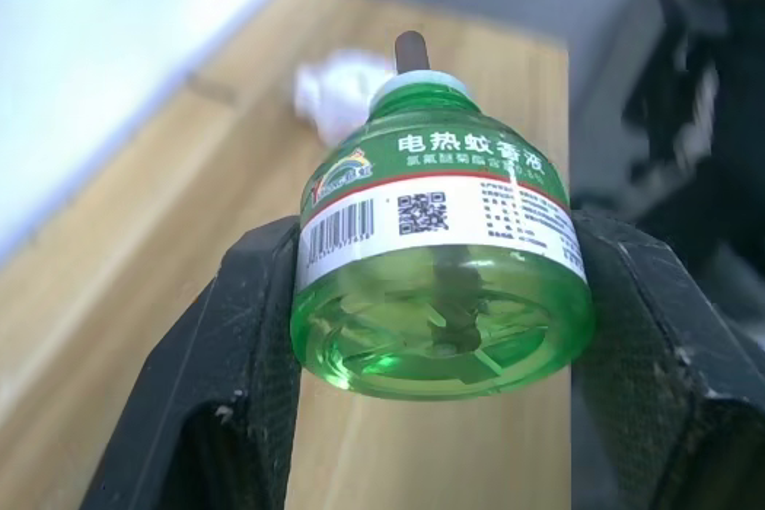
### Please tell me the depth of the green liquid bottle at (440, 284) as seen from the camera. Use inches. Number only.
2.7

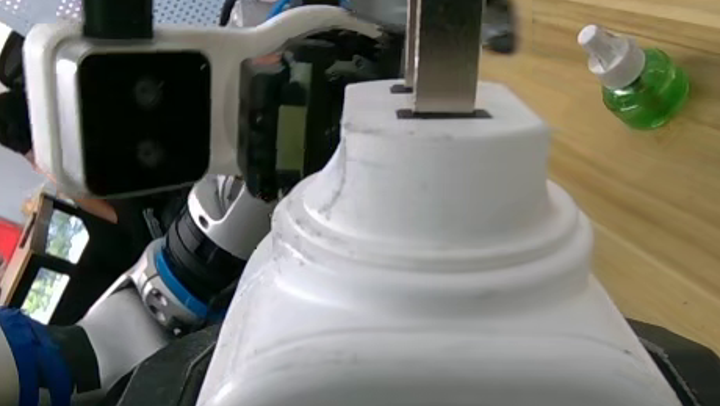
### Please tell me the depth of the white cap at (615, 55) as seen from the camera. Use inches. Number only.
14.5

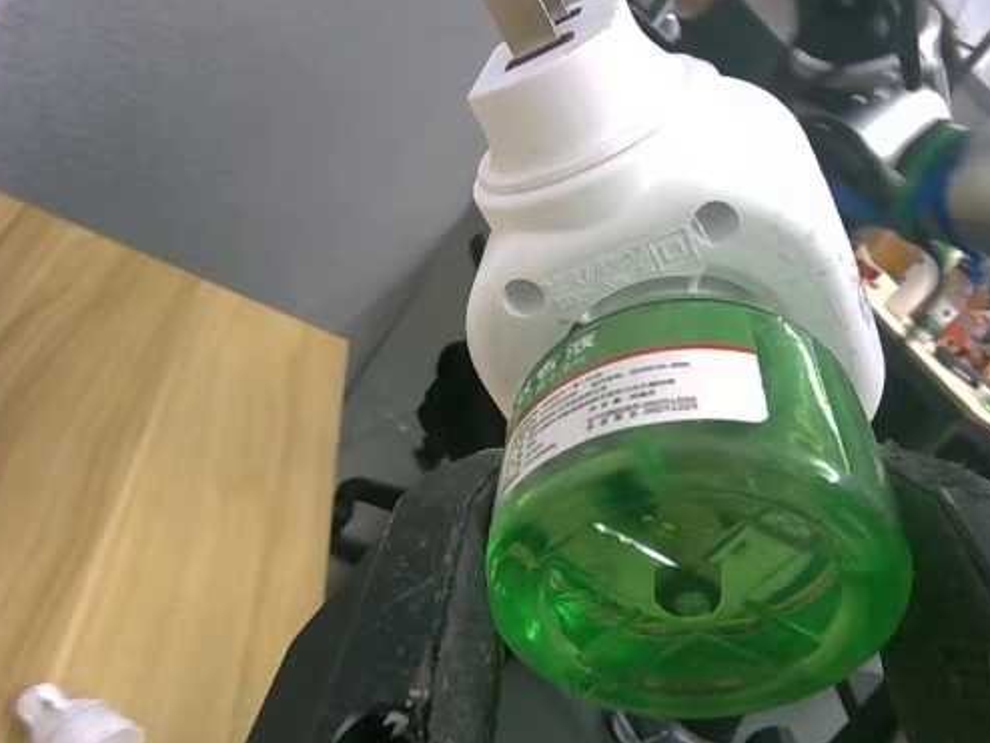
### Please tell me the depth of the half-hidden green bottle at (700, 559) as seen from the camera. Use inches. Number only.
2.9

